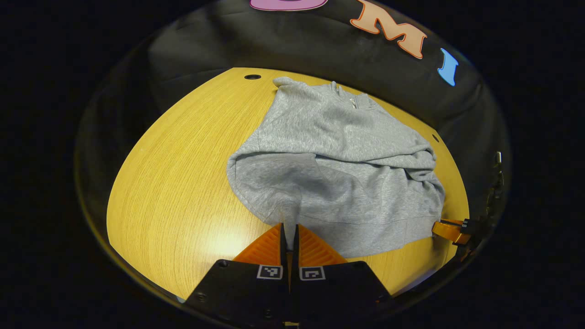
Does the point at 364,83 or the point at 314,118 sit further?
the point at 364,83

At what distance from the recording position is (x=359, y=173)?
19.8 cm

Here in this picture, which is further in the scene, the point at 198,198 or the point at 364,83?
the point at 364,83

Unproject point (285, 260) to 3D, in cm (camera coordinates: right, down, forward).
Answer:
(-0.4, 7.1, 7.9)

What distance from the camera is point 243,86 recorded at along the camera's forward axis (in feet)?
1.05

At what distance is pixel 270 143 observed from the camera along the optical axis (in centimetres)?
19.2

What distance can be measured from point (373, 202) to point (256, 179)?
0.15 meters

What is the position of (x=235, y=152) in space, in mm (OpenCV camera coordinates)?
(-74, -21, 177)

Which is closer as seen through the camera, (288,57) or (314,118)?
(314,118)

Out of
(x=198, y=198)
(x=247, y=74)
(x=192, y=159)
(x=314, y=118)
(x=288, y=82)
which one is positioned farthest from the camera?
(x=247, y=74)

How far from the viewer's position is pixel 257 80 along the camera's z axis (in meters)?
0.35

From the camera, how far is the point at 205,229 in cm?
12.7

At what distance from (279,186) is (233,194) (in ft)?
0.18

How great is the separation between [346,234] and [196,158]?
0.743ft

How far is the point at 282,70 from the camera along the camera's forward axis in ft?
1.43

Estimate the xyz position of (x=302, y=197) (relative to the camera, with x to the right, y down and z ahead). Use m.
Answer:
(0.012, 0.040, 0.164)

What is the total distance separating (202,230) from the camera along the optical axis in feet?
0.41

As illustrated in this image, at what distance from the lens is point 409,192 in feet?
0.60

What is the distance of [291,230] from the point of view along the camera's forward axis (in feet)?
0.43

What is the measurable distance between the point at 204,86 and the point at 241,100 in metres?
0.18

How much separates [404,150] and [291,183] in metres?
0.21

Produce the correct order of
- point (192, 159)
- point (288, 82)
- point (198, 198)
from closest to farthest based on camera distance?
point (198, 198) < point (192, 159) < point (288, 82)
